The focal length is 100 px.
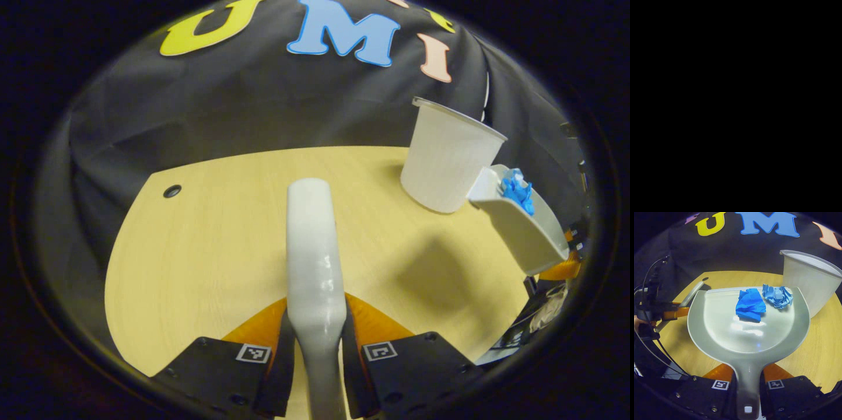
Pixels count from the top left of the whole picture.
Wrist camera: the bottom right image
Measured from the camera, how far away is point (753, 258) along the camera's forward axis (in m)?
0.485

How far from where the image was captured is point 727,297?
191 mm

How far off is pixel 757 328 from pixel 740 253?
56.5 centimetres

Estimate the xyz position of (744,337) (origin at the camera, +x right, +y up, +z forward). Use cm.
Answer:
(1.0, -3.9, 15.3)

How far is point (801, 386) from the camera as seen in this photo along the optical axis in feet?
0.143

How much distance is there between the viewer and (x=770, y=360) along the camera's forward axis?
10.6 centimetres

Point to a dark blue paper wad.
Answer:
(750, 304)

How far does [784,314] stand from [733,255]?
57.5 cm

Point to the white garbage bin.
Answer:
(808,281)

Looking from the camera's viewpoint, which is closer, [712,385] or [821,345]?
[712,385]

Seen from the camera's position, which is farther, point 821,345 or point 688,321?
point 821,345

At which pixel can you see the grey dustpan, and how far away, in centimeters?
[742, 333], 15.6 centimeters

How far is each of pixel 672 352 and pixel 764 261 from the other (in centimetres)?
76.2

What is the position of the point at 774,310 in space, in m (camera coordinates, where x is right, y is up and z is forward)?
(0.066, 0.014, 0.165)

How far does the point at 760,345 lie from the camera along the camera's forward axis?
141 mm

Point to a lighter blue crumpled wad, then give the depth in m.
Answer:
(777, 295), 0.161 m

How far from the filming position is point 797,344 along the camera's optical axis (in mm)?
106

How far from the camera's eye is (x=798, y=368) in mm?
218

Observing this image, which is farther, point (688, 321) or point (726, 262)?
point (726, 262)

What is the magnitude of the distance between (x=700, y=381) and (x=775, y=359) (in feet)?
0.313

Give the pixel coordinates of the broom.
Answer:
(691, 294)

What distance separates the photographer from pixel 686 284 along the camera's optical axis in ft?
2.851
